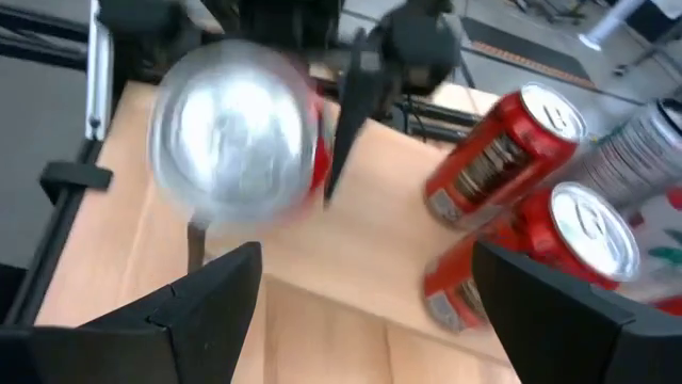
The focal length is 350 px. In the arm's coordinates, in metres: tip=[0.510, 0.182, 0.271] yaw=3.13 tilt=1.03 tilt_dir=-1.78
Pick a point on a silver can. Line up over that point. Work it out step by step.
Silver can: at (631, 169)
Spot straight below the gripper: (259, 381)
Offset right in the image ≈ 0.197 m
Offset up in the image ≈ 0.098 m
Image right, in the arm's axes = (cos(yaw), sin(yaw)) = (cos(3.13), sin(3.13)) = (-1.000, 0.012)
Image up, in the arm's axes = (-sin(yaw), cos(yaw)) = (-0.012, -1.000)
Move = offset right × image right + offset up × image up = 0.197 × (-1.000, 0.012) + 0.098 × (-0.012, -1.000) = (-0.198, -0.096) m
New position = tip + move = (0.510, 0.182) + (-0.198, -0.096) = (0.312, 0.086) m
Distance to move = √((-0.198)² + (-0.096)²) = 0.220 m
Lined up before the move (within 0.02 m)? 0.220 ≥ 0.02, so no
